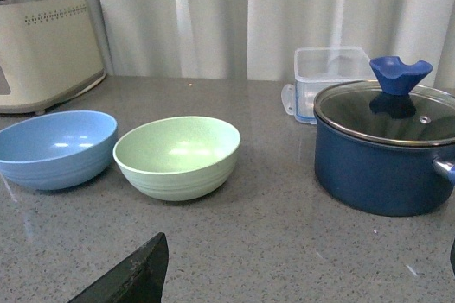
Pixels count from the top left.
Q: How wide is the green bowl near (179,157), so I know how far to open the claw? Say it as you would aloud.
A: Twelve centimetres.
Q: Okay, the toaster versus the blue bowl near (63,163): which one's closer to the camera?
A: The blue bowl.
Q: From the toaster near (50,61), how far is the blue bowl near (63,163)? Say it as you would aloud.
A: Thirty-three centimetres.
